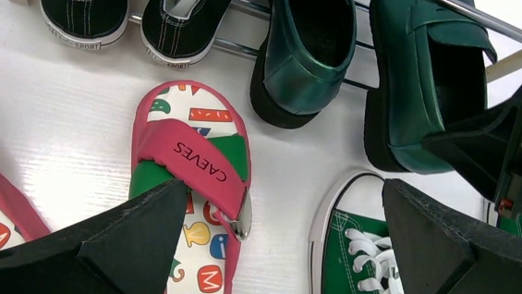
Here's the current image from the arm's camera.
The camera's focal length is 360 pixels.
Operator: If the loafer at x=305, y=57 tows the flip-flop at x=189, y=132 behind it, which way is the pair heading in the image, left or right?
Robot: right
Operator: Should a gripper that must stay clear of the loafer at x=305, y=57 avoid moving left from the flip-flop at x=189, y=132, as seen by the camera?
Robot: no
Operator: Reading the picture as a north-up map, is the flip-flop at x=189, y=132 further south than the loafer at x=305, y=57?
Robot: yes
